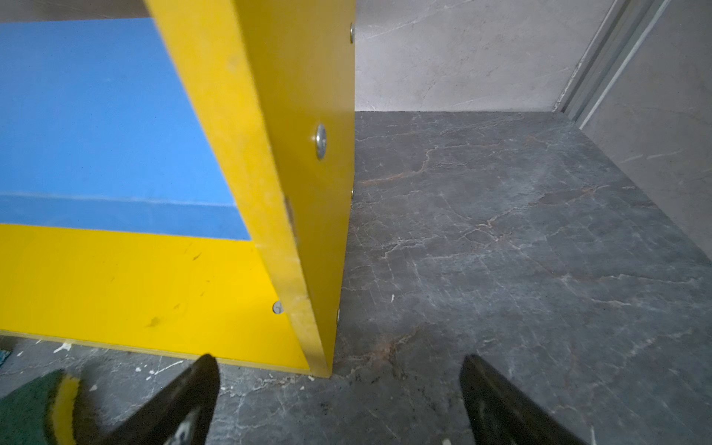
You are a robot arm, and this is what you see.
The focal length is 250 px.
Q: Can you confirm the blue board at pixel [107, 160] lies to the right of the end effector?
A: no
Q: How far away from the fingertips is the green sponge at pixel [50, 390], in metres? Digits only.
A: 0.18
